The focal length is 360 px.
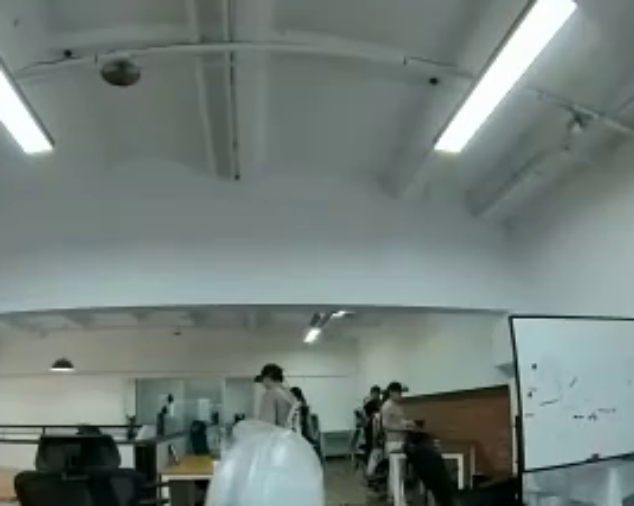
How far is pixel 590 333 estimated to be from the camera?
1.941 meters

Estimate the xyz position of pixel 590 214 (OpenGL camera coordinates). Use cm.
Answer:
(223.4, 45.2, -272.9)

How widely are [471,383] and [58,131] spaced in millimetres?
5042

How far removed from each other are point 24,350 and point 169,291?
385.1 centimetres

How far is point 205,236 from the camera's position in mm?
3161

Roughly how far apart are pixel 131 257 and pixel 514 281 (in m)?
3.659

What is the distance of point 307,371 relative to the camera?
5.246m

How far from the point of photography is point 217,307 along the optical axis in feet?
9.813

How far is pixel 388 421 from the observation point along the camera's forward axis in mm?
3827

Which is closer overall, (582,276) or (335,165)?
(582,276)

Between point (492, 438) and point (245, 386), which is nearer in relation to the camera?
point (492, 438)

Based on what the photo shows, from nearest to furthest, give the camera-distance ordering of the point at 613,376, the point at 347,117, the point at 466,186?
the point at 613,376 < the point at 347,117 < the point at 466,186

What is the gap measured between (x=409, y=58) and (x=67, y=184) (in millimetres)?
3082

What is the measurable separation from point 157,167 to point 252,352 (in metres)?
3.038

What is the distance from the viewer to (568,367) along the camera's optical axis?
72.41 inches

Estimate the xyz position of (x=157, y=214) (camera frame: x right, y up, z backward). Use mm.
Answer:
(-1409, 396, -3172)

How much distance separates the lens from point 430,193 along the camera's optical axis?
147.77 inches

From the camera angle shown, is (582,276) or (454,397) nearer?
(582,276)

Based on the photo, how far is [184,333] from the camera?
515.0 centimetres

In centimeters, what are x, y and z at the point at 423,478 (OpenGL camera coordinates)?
(82.3, -158.0, -220.3)

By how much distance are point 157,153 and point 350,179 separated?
1809 mm

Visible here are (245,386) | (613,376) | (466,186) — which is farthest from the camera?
(245,386)

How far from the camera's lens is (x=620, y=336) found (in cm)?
196.0
